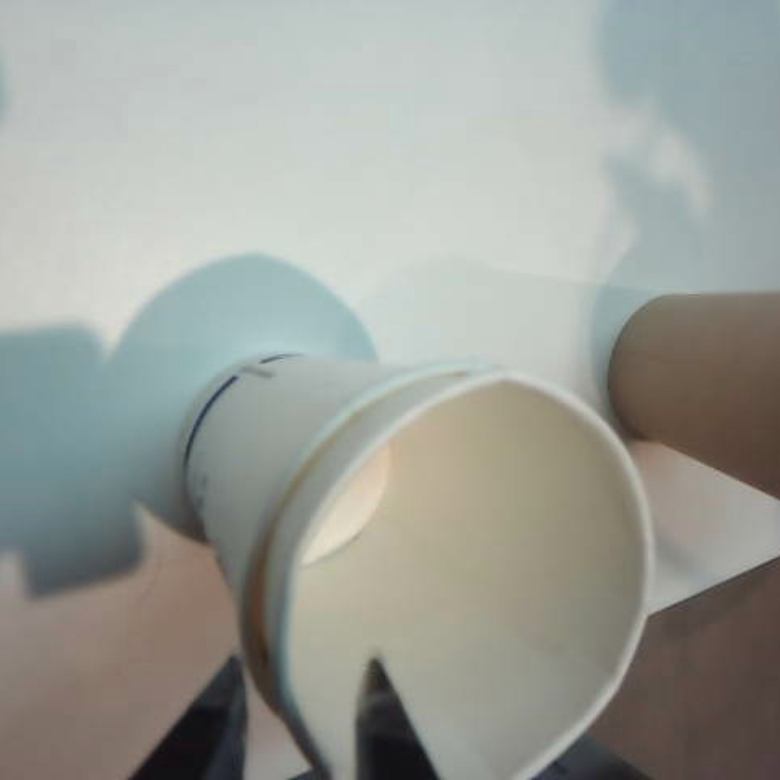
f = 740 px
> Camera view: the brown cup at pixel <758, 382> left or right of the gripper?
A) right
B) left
A
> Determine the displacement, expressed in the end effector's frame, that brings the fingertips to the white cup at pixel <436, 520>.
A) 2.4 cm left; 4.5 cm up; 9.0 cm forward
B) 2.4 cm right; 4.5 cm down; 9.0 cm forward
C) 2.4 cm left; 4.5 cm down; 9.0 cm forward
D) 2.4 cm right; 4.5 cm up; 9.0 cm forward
B
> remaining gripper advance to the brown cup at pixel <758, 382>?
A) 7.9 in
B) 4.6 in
B
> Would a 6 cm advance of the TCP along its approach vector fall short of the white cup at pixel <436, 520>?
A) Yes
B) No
A
